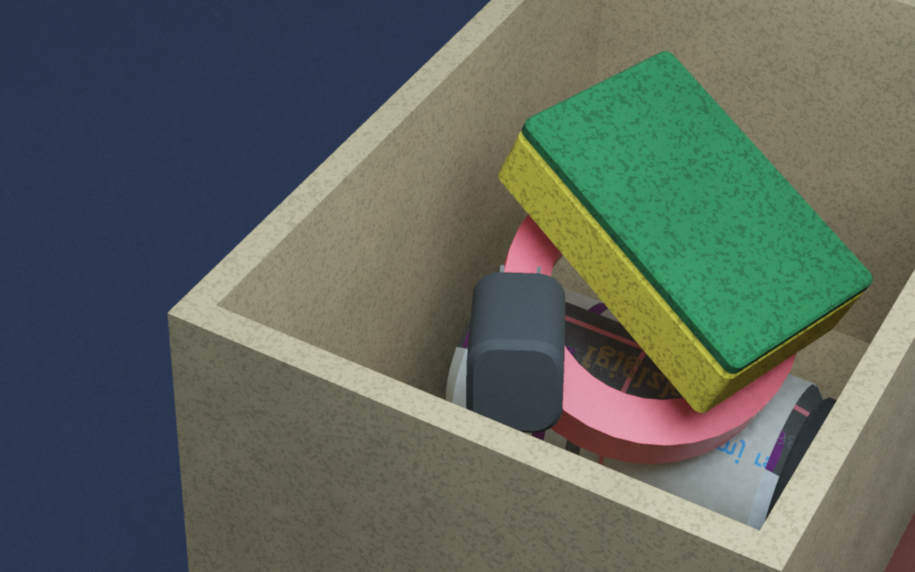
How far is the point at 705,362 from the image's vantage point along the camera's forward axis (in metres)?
0.636

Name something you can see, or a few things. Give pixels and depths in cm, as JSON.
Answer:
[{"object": "sponge", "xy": [683, 228], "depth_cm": 65.2}]

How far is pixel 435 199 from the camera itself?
0.720 m

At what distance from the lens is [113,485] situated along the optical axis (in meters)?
1.717

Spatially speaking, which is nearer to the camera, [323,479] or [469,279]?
[323,479]

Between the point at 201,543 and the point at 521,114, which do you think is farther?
the point at 521,114

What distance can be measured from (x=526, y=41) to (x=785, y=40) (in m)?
0.108

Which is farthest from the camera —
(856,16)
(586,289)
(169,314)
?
(586,289)

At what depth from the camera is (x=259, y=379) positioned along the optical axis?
0.585 meters

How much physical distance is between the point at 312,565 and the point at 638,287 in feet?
0.464

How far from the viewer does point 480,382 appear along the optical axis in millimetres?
623

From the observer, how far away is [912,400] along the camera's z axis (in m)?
0.641

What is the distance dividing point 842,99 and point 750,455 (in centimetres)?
16.3

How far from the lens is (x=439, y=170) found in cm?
71.3

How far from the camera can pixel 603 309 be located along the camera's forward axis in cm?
74.8

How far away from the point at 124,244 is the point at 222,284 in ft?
4.576

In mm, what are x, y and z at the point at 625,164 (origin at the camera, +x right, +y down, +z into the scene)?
(57, -41, 660)

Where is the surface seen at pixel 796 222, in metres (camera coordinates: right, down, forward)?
(0.117, -0.022, 0.668)
